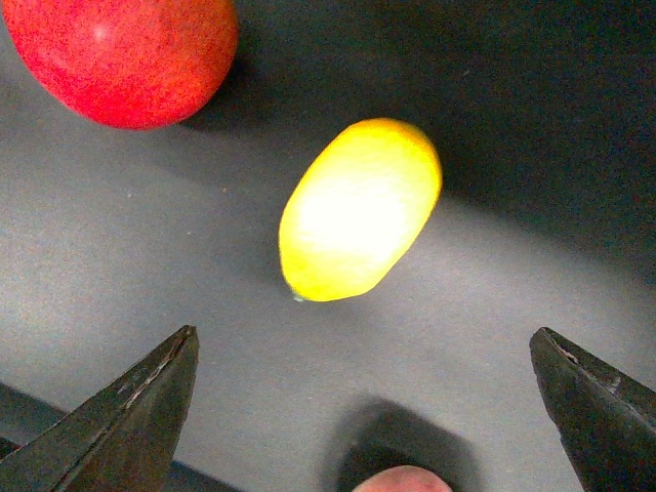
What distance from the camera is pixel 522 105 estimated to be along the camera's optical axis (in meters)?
0.203

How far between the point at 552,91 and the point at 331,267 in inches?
5.79

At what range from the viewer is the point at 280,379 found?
0.205 metres

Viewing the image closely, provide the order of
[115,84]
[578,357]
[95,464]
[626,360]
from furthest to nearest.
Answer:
[626,360] > [115,84] > [578,357] > [95,464]

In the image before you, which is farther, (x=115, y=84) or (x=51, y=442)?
(x=115, y=84)

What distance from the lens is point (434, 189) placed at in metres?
0.162

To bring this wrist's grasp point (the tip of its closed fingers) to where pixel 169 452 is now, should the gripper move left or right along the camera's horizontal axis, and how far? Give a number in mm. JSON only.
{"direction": "left", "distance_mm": 42}

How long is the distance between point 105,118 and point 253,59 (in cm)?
8.5

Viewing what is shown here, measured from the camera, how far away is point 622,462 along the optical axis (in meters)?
0.074

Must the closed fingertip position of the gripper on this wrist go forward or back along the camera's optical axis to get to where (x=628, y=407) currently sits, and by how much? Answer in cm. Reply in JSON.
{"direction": "back", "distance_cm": 2.9}

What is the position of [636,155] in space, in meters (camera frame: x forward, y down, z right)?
(0.199, -0.047, 0.152)

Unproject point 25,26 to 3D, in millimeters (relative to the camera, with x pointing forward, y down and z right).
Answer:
(133, -74, -99)

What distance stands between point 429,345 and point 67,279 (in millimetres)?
190

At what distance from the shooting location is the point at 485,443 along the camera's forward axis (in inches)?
7.81

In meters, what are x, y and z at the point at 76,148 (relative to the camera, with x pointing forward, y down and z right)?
(0.212, -0.054, -0.132)

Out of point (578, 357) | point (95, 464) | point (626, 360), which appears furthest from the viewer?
point (626, 360)

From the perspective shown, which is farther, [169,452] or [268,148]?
[268,148]

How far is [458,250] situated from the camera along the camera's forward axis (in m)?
0.202

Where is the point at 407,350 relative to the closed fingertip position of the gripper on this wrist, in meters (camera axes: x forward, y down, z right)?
(0.102, 0.027, 0.031)

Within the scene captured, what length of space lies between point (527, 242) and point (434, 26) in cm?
11.9

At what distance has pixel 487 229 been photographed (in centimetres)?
20.2

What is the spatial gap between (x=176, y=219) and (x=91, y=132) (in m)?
0.065

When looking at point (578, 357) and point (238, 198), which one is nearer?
point (578, 357)

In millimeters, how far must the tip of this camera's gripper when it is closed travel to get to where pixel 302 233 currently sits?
67

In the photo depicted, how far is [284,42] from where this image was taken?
0.683 feet

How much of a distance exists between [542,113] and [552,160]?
0.079 ft

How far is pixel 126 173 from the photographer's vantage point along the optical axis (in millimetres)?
211
